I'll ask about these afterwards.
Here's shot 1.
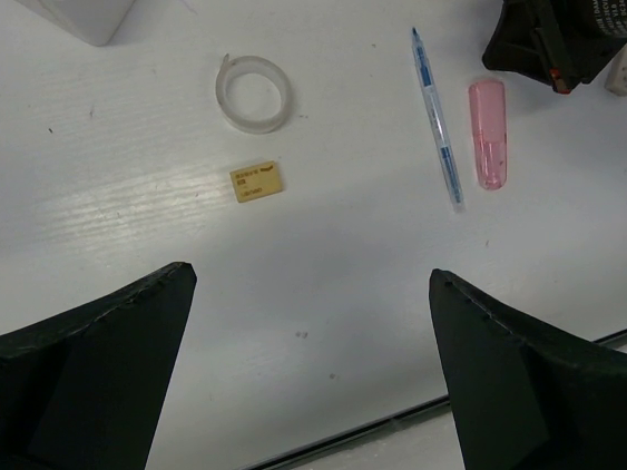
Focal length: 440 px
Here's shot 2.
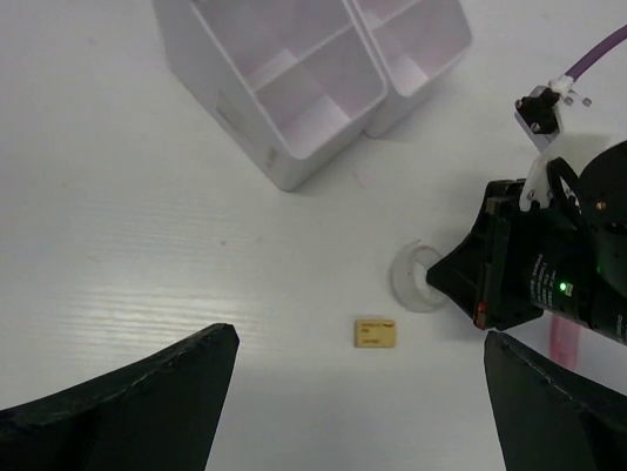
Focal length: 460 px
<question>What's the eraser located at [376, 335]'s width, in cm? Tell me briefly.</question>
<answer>The width of the eraser located at [376, 335] is 2.3 cm.</answer>
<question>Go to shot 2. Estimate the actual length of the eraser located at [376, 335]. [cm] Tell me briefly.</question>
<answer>Physically, the eraser located at [376, 335] is about 3.5 cm in length.</answer>
